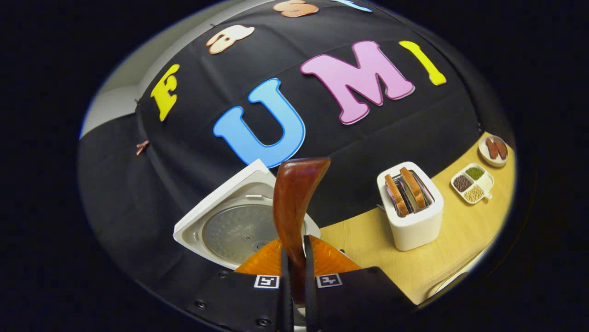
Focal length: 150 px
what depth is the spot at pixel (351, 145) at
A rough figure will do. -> 19 inches
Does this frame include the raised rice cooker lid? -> yes
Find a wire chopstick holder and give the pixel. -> I can't answer that: there isn't a wire chopstick holder in the photo.
